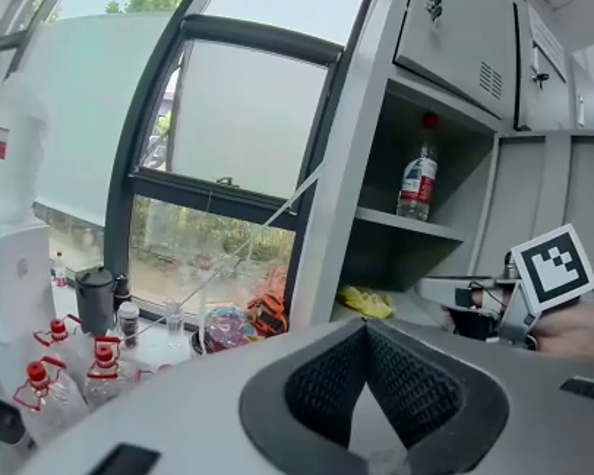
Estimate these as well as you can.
Check if the spot at pixel (180, 205) is closer to camera than the spot at pixel (505, 136). (Y/N)
N
Nearer to camera: the bottle at (419, 180), or the spot at pixel (255, 50)? Reply in plain English.
I'd say the bottle at (419, 180).
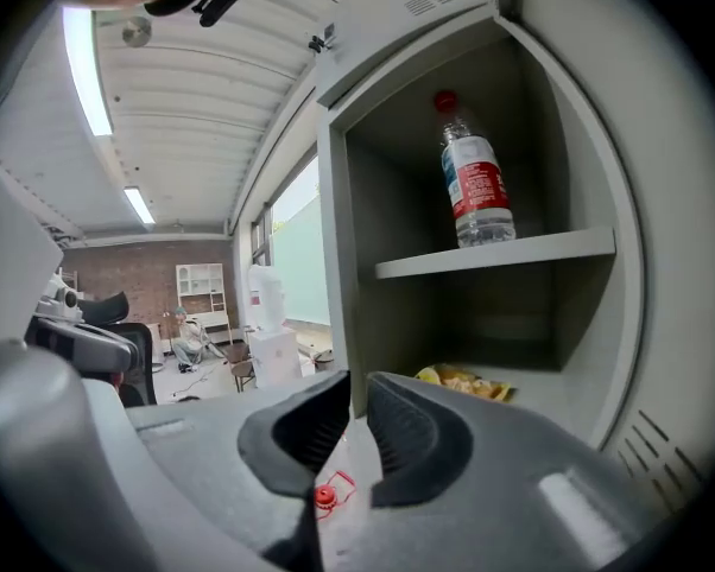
Check if the spot at pixel (396, 183) is closer to camera than the yellow snack bag at (468, 383). (Y/N)
N
Nearer to camera: the spot at pixel (263, 245), or the spot at pixel (304, 253)? Reply in plain English.
I'd say the spot at pixel (304, 253).
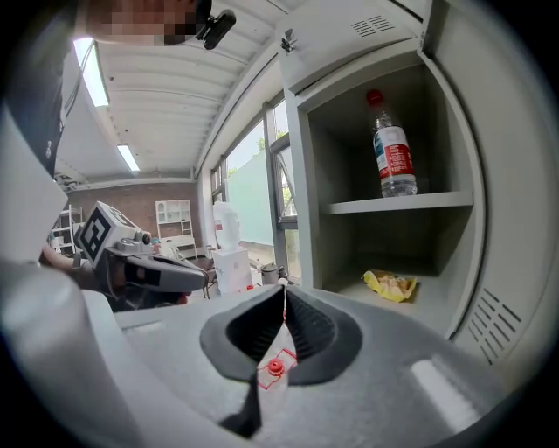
Check if the crumpled yellow bag at (389, 284) is closer to camera than the top shelf at (397, 205). (Y/N)
N
Nearer to camera: the spot at pixel (209, 174), or the open locker at (301, 166)? Reply in plain English.
I'd say the open locker at (301, 166).
